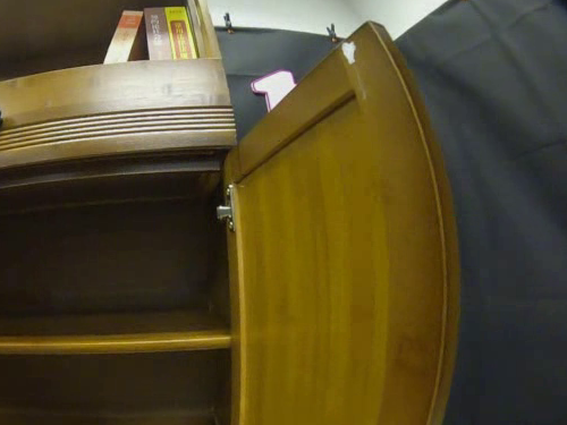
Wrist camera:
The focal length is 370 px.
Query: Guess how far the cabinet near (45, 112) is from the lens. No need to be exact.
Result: Somewhere near 36 centimeters.
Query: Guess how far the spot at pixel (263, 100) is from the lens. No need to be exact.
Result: Somewhere near 106 centimeters.
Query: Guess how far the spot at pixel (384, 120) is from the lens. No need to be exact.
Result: Somewhere near 16 centimeters.
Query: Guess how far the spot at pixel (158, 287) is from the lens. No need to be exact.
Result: Somewhere near 72 centimeters.
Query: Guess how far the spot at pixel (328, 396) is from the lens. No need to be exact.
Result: Somewhere near 20 centimeters.
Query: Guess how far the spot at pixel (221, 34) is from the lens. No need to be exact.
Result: Somewhere near 111 centimeters.
